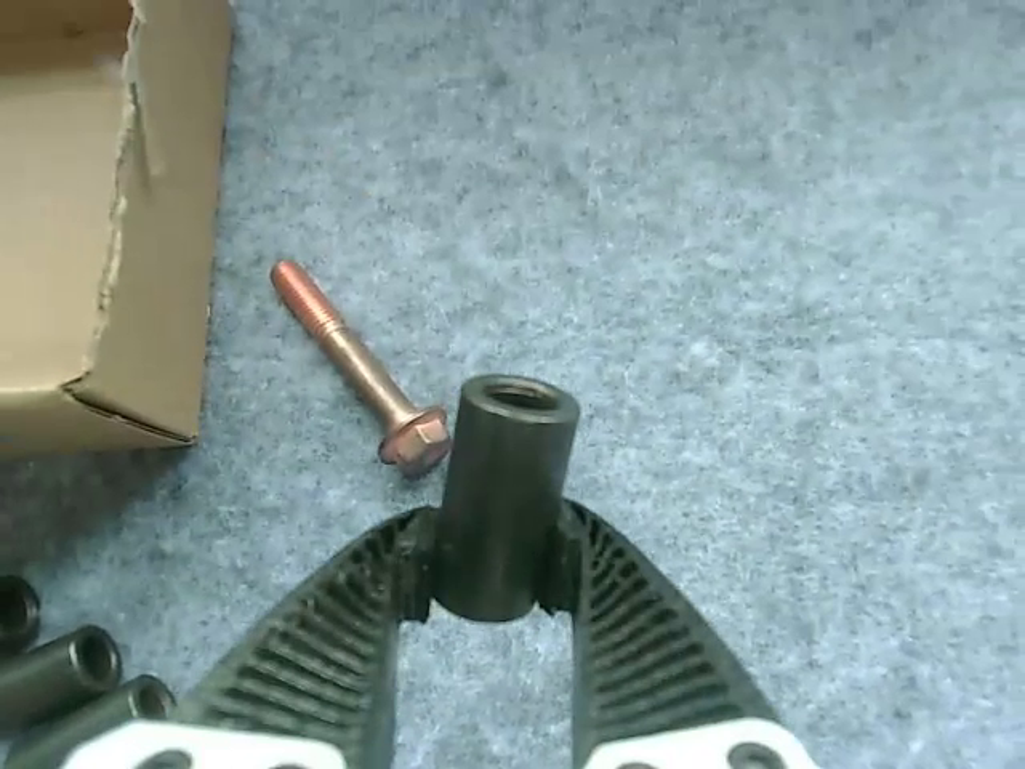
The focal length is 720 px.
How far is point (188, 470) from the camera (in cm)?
20.1
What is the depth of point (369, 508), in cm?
19.3
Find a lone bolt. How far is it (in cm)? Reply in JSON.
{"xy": [356, 370], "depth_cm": 19.6}
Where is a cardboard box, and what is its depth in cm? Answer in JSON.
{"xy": [160, 239], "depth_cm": 18.4}
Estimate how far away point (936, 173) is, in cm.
21.0
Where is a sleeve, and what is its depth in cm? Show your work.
Position in the image: (503, 499)
Endpoints: (482, 620), (524, 377)
Apparent size = √((524 − 482)² + (620 − 377)²) = 247 px
Physical size ≈ 3.9 cm
Distance from the camera = focal length × physical size / apparent size = 720 × 3.9 / 247 = 11.4 cm
